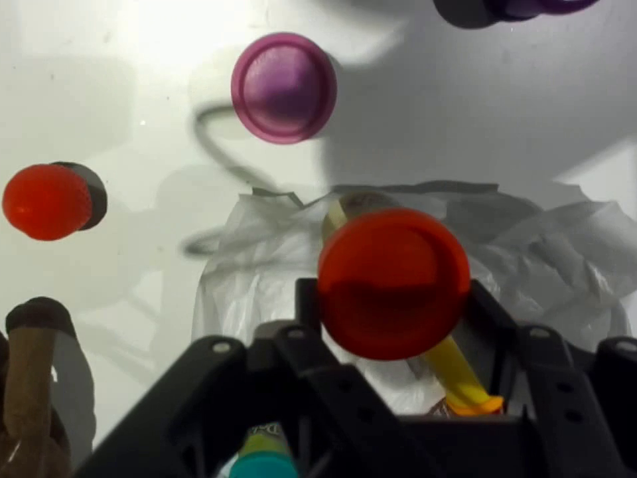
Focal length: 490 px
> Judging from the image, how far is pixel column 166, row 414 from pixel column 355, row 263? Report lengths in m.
0.079 metres.
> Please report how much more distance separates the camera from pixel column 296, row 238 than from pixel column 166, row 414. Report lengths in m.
0.202 metres.
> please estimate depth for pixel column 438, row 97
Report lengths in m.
0.289 metres.
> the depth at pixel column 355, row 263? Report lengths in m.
0.155 metres.
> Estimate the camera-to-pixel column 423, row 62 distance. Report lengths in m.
0.282 metres.
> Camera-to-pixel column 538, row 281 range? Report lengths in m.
0.288 metres.
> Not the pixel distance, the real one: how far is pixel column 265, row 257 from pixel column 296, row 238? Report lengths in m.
0.022 metres.
